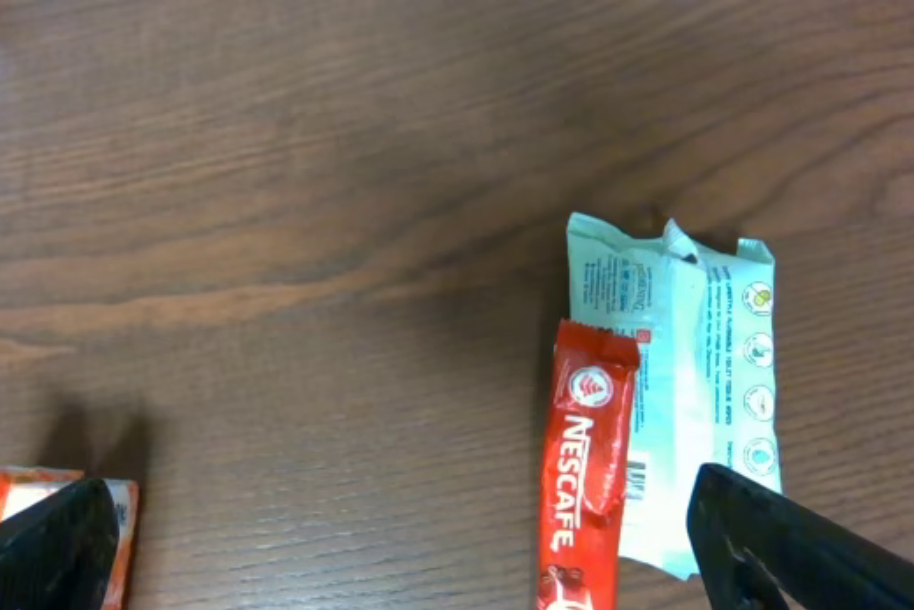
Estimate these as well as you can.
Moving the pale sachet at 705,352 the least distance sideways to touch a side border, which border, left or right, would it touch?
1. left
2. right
2
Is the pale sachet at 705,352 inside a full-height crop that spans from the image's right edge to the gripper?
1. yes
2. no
1
